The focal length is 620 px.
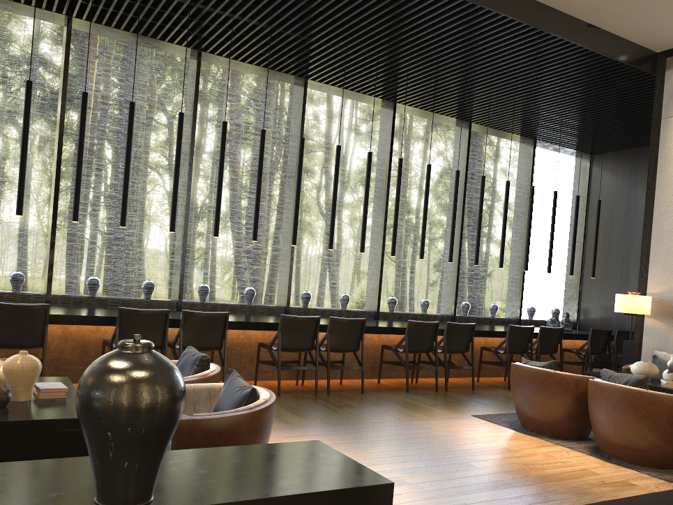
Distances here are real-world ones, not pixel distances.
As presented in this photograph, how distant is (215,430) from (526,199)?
30.0ft

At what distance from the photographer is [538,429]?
5385 millimetres

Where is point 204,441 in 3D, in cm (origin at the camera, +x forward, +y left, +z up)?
(275, 59, -85)

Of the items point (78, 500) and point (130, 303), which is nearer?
point (78, 500)

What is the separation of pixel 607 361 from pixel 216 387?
786cm

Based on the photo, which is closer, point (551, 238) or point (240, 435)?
point (240, 435)

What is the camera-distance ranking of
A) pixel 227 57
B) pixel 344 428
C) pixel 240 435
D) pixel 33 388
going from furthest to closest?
1. pixel 227 57
2. pixel 344 428
3. pixel 33 388
4. pixel 240 435

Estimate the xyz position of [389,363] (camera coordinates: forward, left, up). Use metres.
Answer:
(7.36, -0.64, -1.34)

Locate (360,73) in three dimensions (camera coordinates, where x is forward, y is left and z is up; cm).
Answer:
(820, -32, 233)

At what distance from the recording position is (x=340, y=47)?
744cm

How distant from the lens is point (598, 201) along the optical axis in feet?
32.6

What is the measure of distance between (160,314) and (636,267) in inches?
329

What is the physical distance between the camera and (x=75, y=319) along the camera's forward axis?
5.72 meters

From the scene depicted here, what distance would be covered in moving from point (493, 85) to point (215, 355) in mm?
4992

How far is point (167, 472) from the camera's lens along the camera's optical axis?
81.9 inches

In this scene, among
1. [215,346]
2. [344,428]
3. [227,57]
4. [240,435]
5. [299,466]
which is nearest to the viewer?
[299,466]

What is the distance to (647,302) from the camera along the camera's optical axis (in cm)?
681

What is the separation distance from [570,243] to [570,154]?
1637 mm

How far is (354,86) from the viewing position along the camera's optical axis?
8.77 meters

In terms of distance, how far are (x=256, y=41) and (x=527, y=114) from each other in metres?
4.26

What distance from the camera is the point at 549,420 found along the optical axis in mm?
5255

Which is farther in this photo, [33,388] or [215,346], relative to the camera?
[215,346]

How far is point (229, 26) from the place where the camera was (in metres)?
7.17
